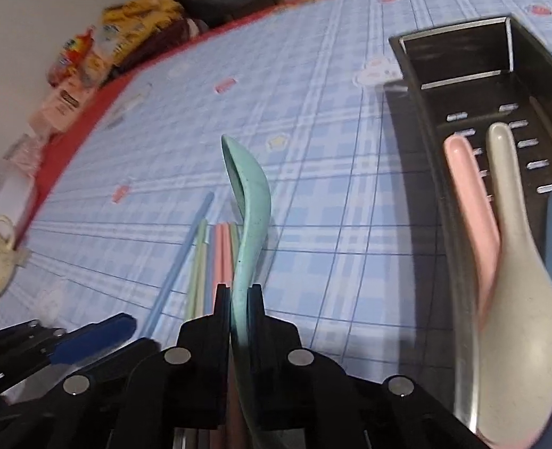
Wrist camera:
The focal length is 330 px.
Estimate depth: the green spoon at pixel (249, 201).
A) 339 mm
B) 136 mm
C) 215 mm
B

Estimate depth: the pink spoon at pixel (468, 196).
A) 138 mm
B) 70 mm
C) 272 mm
A

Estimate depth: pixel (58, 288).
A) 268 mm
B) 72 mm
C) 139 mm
A

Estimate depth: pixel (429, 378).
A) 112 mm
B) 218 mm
A

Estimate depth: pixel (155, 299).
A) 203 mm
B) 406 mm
A

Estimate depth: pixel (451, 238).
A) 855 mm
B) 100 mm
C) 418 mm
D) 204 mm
B

